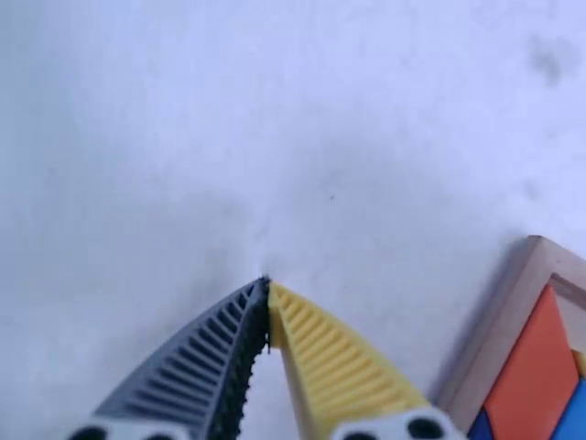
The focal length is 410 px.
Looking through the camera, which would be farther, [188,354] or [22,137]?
[22,137]

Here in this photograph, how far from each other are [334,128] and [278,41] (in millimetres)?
40

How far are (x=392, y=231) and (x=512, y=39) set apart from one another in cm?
8.9

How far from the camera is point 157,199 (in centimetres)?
15.6

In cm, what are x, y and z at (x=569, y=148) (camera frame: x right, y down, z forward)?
(10.7, -2.9, 16.0)

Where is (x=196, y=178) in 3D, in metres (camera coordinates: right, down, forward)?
(-0.037, -0.017, 0.157)

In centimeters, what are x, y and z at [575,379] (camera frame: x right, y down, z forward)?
(10.5, 5.8, 15.4)

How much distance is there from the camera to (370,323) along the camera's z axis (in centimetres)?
15.4

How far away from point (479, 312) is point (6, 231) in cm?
17.8

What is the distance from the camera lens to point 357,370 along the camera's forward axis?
94mm

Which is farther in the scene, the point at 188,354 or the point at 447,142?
the point at 447,142

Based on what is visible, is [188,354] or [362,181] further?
[362,181]

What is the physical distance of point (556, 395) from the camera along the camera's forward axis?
153 mm

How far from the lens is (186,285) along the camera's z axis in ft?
0.505

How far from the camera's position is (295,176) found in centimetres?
15.8

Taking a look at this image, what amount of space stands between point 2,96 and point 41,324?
3.40 inches

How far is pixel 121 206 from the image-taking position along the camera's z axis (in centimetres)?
15.6

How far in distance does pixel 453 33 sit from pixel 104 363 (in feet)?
0.594

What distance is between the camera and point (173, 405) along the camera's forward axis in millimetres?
82

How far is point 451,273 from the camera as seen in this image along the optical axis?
0.156 meters

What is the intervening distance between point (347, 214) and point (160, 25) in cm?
10.3
